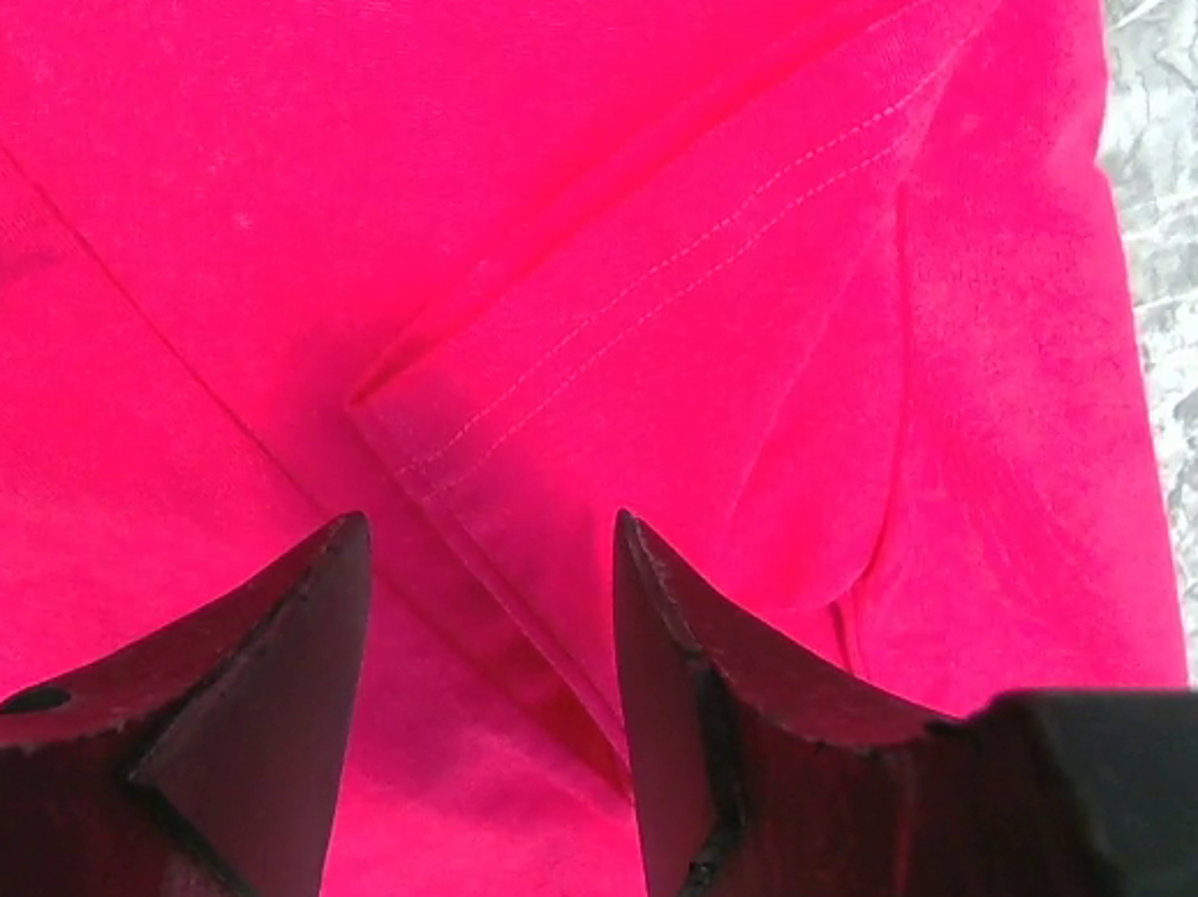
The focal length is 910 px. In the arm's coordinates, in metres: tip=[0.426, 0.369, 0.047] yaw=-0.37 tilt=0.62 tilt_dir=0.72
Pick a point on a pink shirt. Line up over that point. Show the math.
Pink shirt: pixel (220, 209)
Where the gripper would land: (464, 497)
Gap right in the picture ≈ -0.036 m
Gap up in the picture ≈ 0.051 m
Picture right, in the arm's axes = (cos(yaw), sin(yaw)) = (cos(-0.37), sin(-0.37)) = (0.932, -0.362)
Picture up, in the arm's axes = (-sin(yaw), cos(yaw)) = (0.362, 0.932)
Move = gap right × picture right + gap up × picture up = -0.036 × (0.932, -0.362) + 0.051 × (0.362, 0.932) = (-0.015, 0.061) m
Target = tip + move = (0.426, 0.369) + (-0.015, 0.061) = (0.411, 0.430) m
Length of the move = √((-0.015)² + 0.061²) = 0.063 m
Lined up before the move (within 0.02 m)? 0.063 ≥ 0.02, so no
